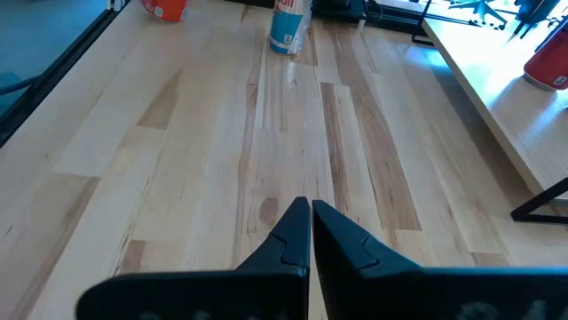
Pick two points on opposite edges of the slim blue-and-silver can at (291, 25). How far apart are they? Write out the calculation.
True size: about 5.2 cm
Opposite edges: (271, 23), (306, 28)
Apparent size = sqrt((306 - 271)^2 + (28 - 23)^2) = 35 px
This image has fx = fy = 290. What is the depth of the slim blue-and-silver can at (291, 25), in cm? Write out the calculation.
Distance = focal length * true size / apparent size = 290 * 5.2 / 35 = 43.1 cm
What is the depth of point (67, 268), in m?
0.21
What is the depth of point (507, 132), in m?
0.34
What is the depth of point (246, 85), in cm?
38.5
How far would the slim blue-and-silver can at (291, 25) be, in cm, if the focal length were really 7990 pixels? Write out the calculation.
Distance = focal length * true size / apparent size = 7990 * 5.2 / 35 = 1187.1 cm
